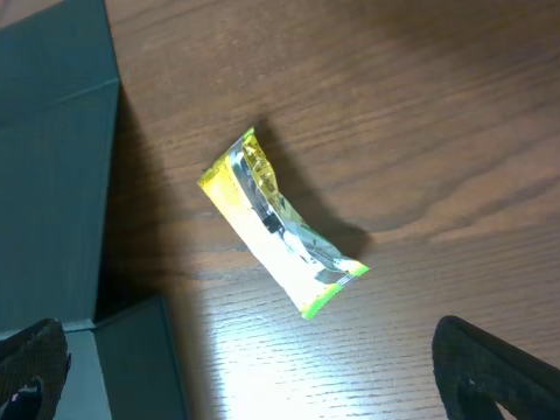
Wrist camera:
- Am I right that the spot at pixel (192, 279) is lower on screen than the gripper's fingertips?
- No.
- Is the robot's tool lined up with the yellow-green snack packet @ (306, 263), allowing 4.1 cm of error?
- no
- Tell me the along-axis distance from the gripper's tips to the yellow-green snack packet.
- The yellow-green snack packet: 11.8 cm.
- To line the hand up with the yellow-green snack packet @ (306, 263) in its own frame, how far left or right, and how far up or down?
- It's 3.6 cm to the right and 5.0 cm down.
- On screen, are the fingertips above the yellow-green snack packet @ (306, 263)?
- No.
